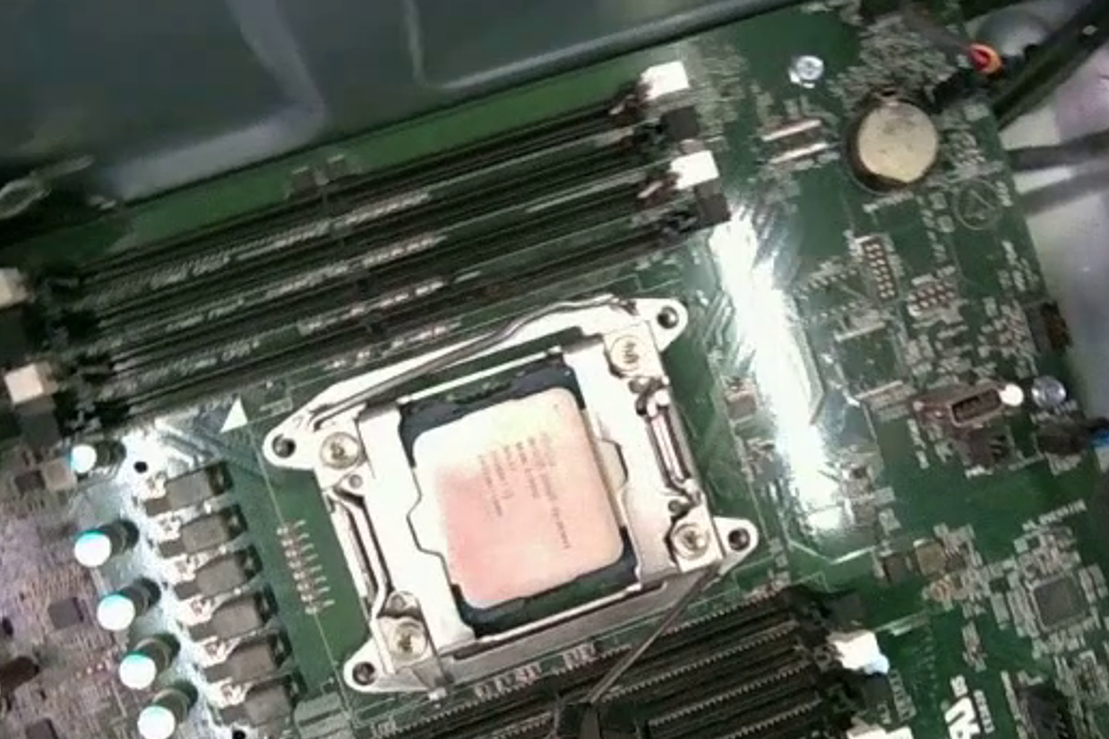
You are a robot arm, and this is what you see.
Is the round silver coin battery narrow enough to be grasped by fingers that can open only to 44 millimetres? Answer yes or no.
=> Yes
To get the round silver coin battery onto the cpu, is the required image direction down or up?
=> Down
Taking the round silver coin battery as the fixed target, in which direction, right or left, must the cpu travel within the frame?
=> Right
